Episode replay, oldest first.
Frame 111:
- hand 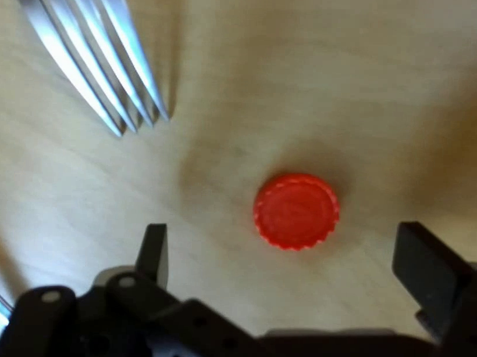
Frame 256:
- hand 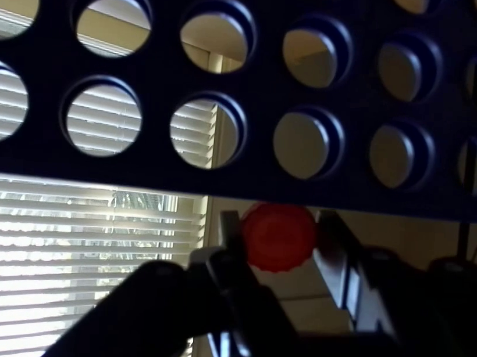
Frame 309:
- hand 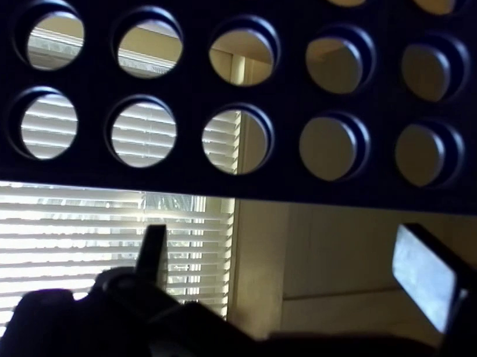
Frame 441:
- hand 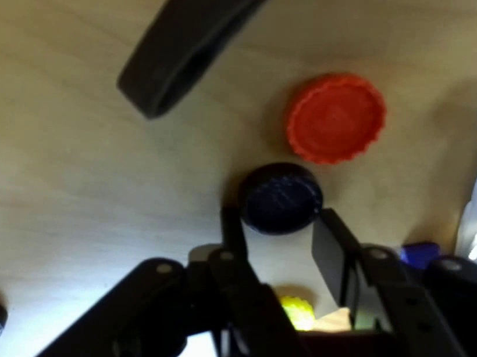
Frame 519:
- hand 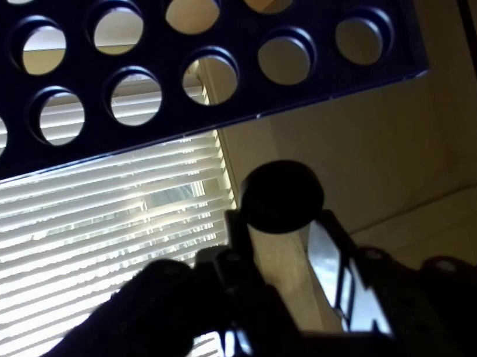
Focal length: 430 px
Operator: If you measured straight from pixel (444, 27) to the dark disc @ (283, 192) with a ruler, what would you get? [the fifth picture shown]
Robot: 109.3 cm
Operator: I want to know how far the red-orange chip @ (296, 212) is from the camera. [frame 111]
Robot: 16.5 cm
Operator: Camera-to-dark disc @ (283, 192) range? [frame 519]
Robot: 16.8 cm
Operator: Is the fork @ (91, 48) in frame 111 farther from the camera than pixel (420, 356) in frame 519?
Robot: Yes
